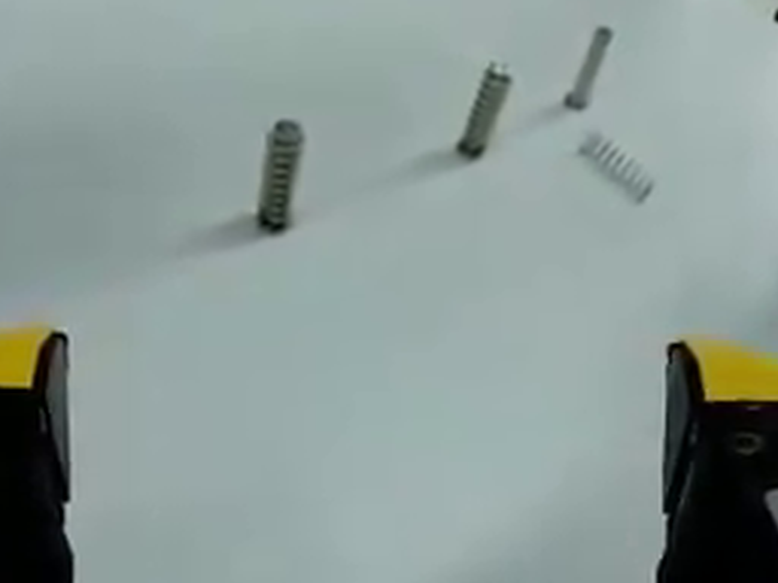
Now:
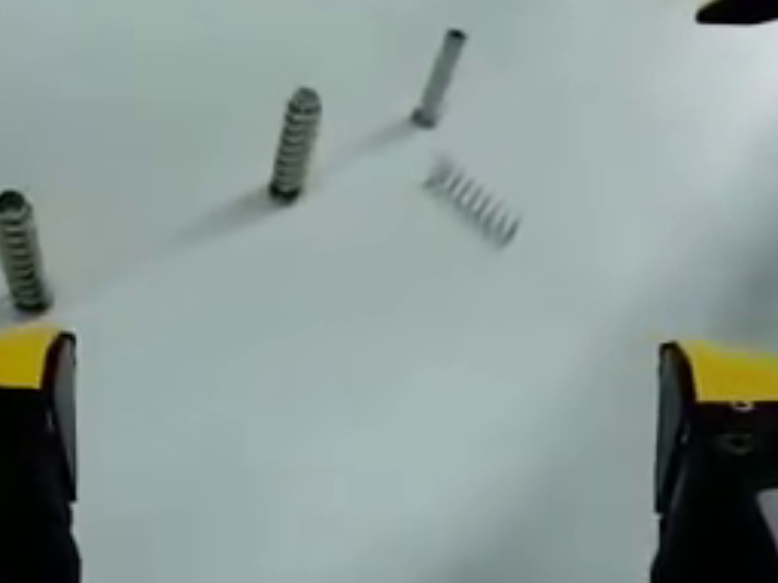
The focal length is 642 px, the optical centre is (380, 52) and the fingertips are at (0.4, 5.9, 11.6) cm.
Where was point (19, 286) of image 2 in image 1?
[270, 205]
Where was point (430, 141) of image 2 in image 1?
[579, 120]
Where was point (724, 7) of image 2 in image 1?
out of view
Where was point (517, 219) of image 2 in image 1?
[652, 181]
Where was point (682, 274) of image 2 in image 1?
out of view
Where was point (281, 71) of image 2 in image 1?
[454, 57]
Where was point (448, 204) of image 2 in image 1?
[596, 168]
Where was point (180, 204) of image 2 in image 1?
[377, 158]
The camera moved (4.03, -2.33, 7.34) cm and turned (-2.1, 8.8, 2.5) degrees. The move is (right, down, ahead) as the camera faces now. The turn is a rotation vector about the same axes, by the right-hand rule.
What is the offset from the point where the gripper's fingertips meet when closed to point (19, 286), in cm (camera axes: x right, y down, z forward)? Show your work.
Match in image 1: (270, 205)
Lens distortion: too large to triangulate
Depth by eye ≈ 19.1 cm
Right of the camera ≈ -12.8 cm
Down from the camera ≈ 8.3 cm
From the fingertips = (right, down, depth) - fingertips = (-12.8, 8.3, 19.1) - (0.4, 5.9, 11.6) = (-13.2, 2.4, 7.5) cm
Between the fingers? no
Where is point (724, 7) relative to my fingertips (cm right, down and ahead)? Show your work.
Match in image 1: out of view, so can't triangulate
Depth by eye ≈ 30.0 cm
Right of the camera ≈ 18.0 cm
Down from the camera ≈ -2.3 cm
From the fingertips = (right, down, depth) - fingertips = (18.0, -2.3, 30.0) - (0.4, 5.9, 11.6) = (17.6, -8.2, 18.4) cm
Between the fingers? no
